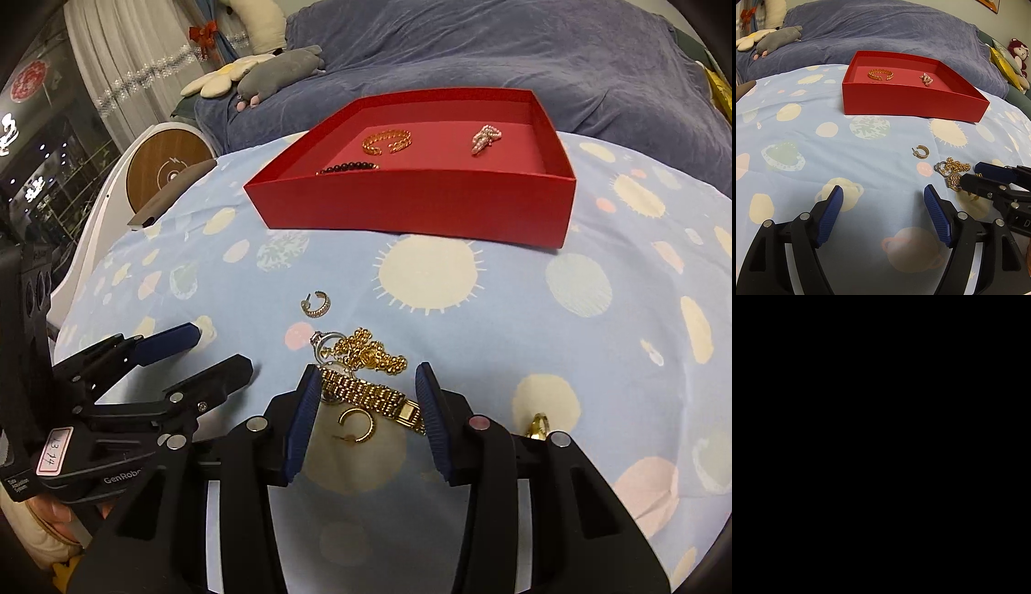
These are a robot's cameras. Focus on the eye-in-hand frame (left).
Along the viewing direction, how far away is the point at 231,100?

approx. 959 mm

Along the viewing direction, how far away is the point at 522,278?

approx. 146 mm

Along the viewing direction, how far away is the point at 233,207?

approx. 303 mm

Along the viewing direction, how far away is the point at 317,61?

approx. 981 mm

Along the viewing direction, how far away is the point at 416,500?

approx. 93 mm

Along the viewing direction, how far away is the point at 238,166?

approx. 413 mm

